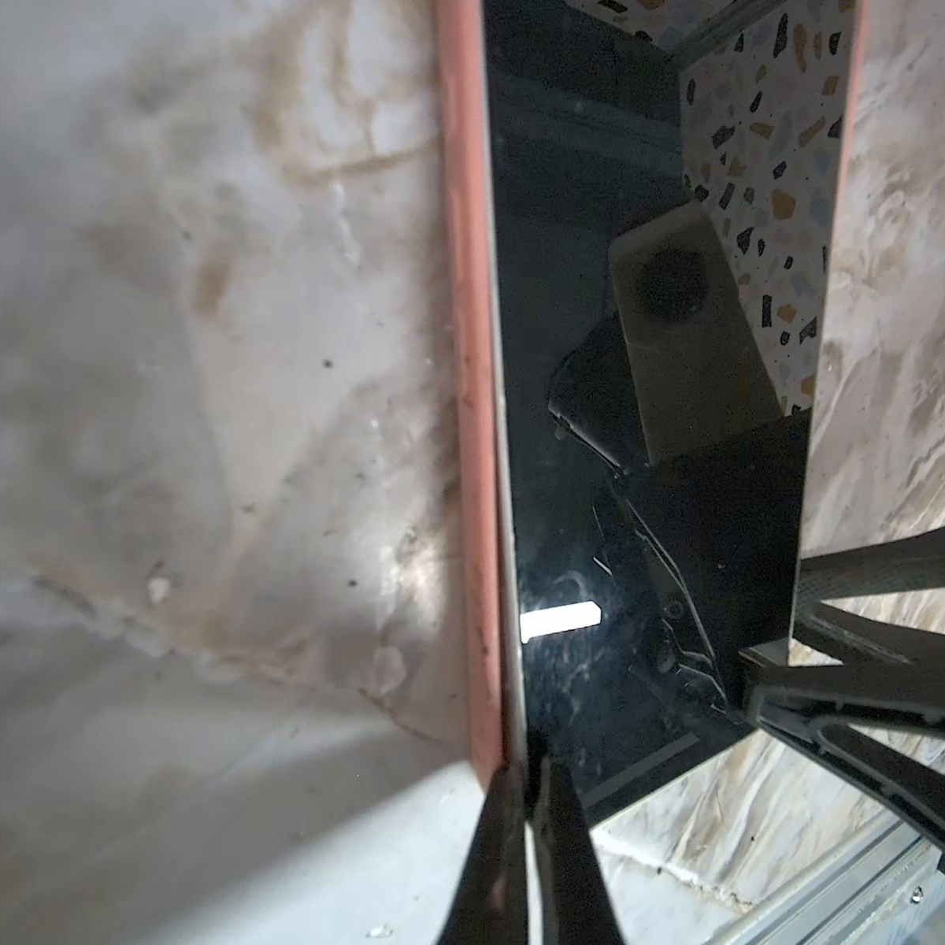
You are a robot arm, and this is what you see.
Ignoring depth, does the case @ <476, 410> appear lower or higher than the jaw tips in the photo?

higher

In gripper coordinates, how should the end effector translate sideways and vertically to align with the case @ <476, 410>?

left 0.3 in, then up 2.4 in

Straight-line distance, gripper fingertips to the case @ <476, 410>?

2.5 in

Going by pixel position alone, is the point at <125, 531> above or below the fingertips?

above

